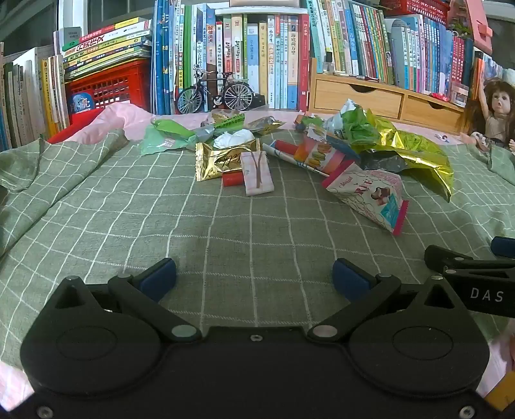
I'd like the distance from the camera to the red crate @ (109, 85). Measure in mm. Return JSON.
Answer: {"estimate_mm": 419}
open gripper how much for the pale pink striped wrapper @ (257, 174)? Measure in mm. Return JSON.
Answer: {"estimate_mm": 25}
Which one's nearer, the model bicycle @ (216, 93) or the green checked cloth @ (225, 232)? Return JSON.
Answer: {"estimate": "green checked cloth"}
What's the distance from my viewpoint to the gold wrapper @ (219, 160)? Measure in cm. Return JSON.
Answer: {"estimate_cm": 23.6}
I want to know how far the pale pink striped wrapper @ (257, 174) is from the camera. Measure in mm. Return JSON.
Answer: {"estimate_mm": 220}
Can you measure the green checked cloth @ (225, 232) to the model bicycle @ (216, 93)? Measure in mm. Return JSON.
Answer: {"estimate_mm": 414}
